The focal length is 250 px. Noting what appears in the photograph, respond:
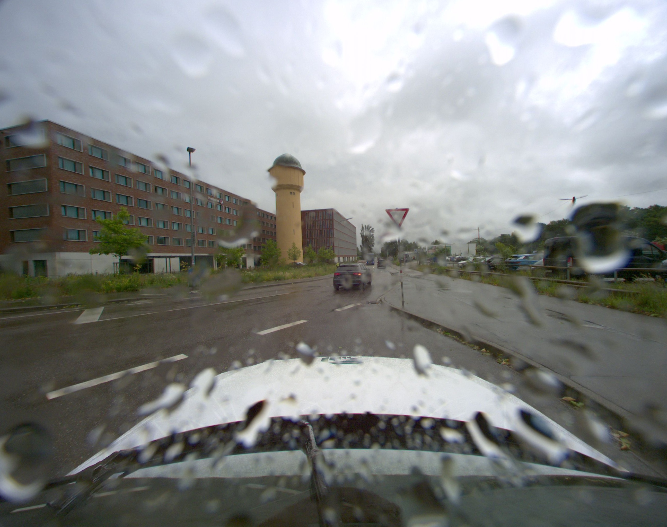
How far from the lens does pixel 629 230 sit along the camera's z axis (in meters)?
25.3

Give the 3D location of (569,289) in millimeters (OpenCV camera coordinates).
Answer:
(7472, 869, 8068)

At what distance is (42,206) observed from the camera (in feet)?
103

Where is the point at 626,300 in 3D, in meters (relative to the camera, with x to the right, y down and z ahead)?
(6.91, 0.90, 5.97)

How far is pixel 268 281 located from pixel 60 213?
32651mm

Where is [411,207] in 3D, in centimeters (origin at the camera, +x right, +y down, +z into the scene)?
(252, -186, 864)

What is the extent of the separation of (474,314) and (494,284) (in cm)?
719

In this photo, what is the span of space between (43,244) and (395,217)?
149ft

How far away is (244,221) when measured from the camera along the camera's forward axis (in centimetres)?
7193

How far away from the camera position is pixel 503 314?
580cm

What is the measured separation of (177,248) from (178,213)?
22.8ft

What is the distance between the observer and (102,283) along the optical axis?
1430 centimetres

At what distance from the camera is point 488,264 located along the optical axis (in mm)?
20707

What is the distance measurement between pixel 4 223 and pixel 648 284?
58.6 m

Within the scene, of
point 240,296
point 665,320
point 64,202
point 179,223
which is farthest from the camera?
point 179,223

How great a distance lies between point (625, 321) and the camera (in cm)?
482

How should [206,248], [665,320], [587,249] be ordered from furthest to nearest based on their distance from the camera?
[206,248], [587,249], [665,320]

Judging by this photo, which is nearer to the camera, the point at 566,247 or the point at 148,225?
the point at 566,247

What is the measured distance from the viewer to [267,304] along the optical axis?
8932mm

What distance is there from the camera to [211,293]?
16.7 metres

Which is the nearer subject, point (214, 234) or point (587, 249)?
point (587, 249)

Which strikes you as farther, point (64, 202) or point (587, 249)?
point (64, 202)

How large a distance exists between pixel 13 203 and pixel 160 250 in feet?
56.6
